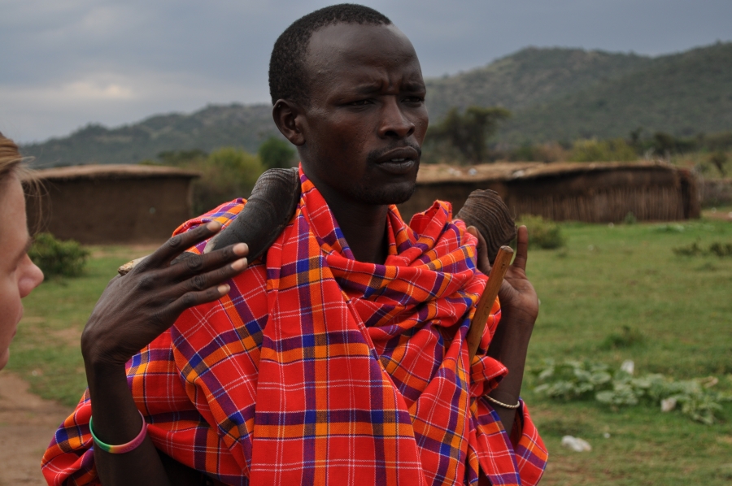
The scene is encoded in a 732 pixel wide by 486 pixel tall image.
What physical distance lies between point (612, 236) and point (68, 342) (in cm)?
1153

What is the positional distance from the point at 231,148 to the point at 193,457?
3010cm

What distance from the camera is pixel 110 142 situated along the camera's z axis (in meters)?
72.1

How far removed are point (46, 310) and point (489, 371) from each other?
8.54m

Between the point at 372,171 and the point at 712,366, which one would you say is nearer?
the point at 372,171

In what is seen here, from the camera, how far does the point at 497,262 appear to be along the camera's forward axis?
166cm

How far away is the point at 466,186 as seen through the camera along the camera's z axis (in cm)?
1916

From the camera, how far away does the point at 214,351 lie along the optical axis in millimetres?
1391

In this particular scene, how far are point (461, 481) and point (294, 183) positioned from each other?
2.54ft

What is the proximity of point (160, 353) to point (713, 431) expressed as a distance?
160 inches

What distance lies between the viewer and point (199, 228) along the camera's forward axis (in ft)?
4.10

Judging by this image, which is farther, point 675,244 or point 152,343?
point 675,244

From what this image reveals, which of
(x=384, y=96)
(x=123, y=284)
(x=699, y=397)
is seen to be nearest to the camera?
(x=123, y=284)

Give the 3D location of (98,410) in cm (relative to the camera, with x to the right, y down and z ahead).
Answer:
(-52, 32, 132)

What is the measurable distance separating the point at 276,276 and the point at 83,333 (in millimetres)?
391

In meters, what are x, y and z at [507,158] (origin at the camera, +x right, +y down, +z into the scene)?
(7.95, -4.79, 38.50)

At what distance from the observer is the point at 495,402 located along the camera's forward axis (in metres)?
1.75

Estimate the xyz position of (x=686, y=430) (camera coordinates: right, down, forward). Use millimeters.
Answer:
(2052, 1202, 4379)

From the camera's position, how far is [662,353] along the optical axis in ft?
19.4

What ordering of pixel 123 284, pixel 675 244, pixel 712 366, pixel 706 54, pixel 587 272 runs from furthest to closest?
pixel 706 54
pixel 675 244
pixel 587 272
pixel 712 366
pixel 123 284

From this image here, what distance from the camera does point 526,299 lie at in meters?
1.86

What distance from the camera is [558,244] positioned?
13.4m

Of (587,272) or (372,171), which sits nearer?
(372,171)
